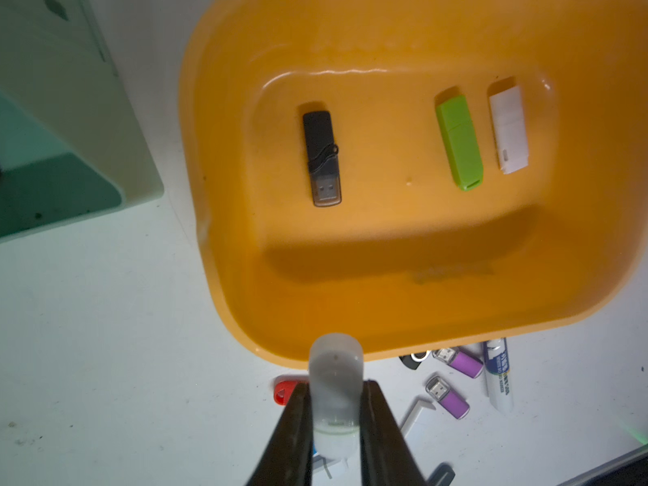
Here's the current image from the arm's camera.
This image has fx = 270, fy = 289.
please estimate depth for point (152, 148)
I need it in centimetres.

Its depth is about 16.9 cm.

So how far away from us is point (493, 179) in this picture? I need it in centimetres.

Close to 18.7 cm.

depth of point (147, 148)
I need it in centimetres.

Roughly 16.7 cm.

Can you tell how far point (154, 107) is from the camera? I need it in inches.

The camera is 6.4 in from point (154, 107).

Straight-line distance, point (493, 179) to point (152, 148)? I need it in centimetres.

They're about 22.5 cm apart.

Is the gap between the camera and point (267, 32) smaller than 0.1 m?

No

